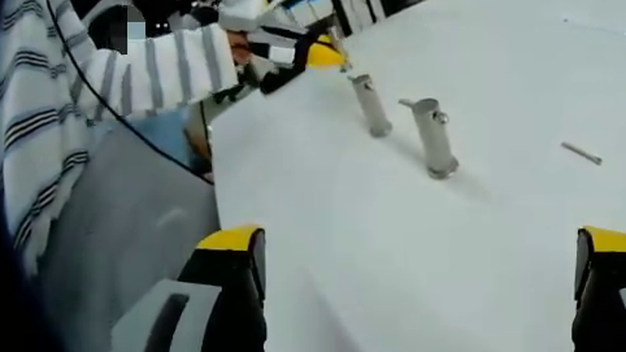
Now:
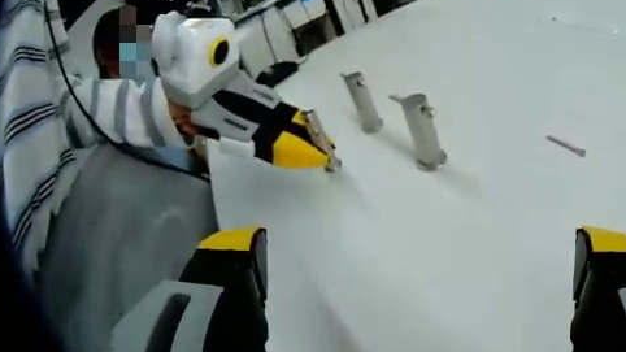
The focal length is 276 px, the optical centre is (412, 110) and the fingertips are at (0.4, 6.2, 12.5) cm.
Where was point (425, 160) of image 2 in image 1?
[436, 168]
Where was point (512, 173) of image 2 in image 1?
[524, 181]
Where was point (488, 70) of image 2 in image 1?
[500, 73]
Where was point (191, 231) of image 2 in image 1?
[193, 234]
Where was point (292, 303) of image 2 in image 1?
[292, 306]
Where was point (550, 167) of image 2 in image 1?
[561, 173]
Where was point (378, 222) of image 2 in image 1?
[386, 231]
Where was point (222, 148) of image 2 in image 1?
[227, 148]
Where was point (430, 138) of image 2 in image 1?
[441, 145]
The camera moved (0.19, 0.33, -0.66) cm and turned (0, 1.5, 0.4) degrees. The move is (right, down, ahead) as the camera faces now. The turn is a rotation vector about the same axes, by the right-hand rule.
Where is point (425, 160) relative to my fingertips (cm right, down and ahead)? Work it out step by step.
Same point in image 1: (436, 168)
Lens distortion: small
With the camera's turn undone = (436, 168) rotated by (0, -1.5, -0.4) degrees = (429, 168)
Parallax in y = 168 - 160 = 8 px, too small to triangulate
Depth ~ 22.5 cm
Right of the camera = (x - centre x) * depth / focal length = (425 - 412) * 22.5 / 276 = 1.1 cm
Down from the camera = (y - centre y) * depth / focal length = (160 - 110) * 22.5 / 276 = 4.1 cm
Offset = (right, down, depth) - fingertips = (1.1, 4.1, 22.5) - (0.4, 6.2, 12.5) = (0.7, -2.1, 10.0) cm
If I closed now, would that point be between the fingertips? no
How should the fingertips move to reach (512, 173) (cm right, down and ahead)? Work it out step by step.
Same point in image 1: (524, 181)
Lens distortion: small
With the camera's turn undone = (524, 181) rotated by (0, -1.5, -0.4) degrees = (516, 180)
Parallax in y = 180 - 173 = 7 px, too small to triangulate
Depth ~ 20.2 cm
Right of the camera ~ 7.8 cm
Down from the camera ~ 4.9 cm
Offset = (right, down, depth) - fingertips = (7.8, 4.9, 20.2) - (0.4, 6.2, 12.5) = (7.4, -1.3, 7.7) cm
If I closed now, would that point be between the fingertips? no
